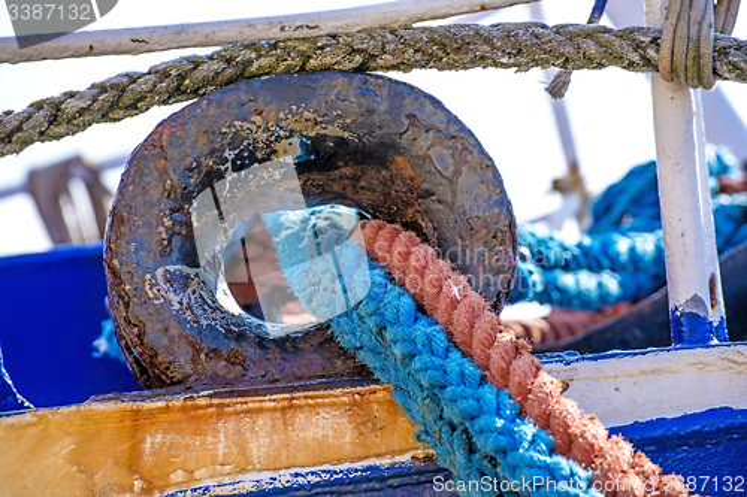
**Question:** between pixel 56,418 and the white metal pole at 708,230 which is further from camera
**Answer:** The white metal pole at 708,230.

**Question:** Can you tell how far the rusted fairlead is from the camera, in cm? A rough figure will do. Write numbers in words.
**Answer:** Ninety-nine centimetres.

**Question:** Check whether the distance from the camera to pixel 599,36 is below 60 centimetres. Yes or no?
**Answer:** No.

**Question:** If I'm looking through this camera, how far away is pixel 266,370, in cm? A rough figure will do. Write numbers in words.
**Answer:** Ninety-four centimetres.

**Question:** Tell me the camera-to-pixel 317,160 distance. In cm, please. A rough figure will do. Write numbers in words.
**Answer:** Ninety-eight centimetres.

